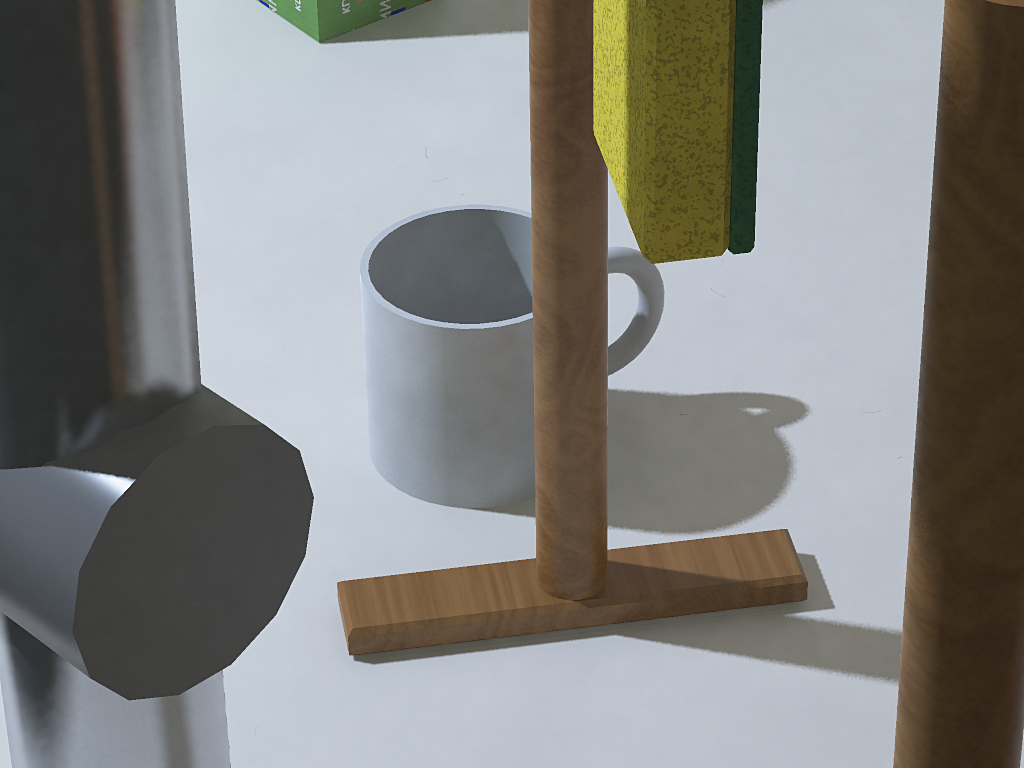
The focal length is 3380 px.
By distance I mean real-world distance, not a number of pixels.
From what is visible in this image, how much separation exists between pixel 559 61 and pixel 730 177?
0.804 feet

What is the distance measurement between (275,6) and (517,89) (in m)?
0.128

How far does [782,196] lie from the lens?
1.385 metres

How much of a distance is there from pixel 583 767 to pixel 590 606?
71 millimetres

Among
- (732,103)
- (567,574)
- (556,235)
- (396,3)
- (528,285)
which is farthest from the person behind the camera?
(396,3)

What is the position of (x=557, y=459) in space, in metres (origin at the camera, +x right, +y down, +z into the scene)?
(0.015, 0.025, 1.121)

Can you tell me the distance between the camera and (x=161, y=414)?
86.5 centimetres

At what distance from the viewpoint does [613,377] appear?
1282 millimetres

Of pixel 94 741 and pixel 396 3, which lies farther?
pixel 396 3

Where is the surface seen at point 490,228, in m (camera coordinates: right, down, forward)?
(-0.008, -0.057, 1.239)

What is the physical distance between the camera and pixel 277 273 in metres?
1.344

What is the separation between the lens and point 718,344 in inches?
51.14

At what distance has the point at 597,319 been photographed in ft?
3.582

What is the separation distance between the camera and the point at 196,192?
139.4 centimetres

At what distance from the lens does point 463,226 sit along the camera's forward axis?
4.064 feet

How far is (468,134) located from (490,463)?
0.259 metres

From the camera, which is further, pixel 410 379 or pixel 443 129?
pixel 443 129
